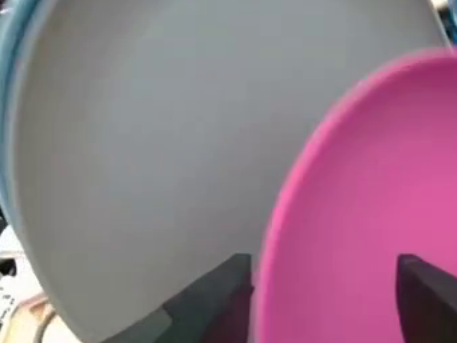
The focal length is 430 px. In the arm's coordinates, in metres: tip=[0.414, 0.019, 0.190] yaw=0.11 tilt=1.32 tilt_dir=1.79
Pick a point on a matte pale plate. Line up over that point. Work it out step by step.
Matte pale plate: at (199, 50)
Going straight down, the gripper lands: below the image
Gap right in the image ≈ -0.035 m
Gap up in the image ≈ 0.105 m
Image right, in the arm's axes = (cos(yaw), sin(yaw)) = (cos(0.11), sin(0.11)) = (0.994, 0.110)
Image up, in the arm's axes = (-sin(yaw), cos(yaw)) = (-0.110, 0.994)
Move = gap right · image right + gap up · image up = -0.035 · (0.994, 0.110) + 0.105 · (-0.110, 0.994) = (-0.046, 0.101) m
Goal = tip + move = (0.414, 0.019) + (-0.046, 0.101) = (0.368, 0.120) m
Distance to move = √((-0.046)² + 0.101²) = 0.111 m
Lined up before the move (within 0.02 m)? 0.111 ≥ 0.02, so no
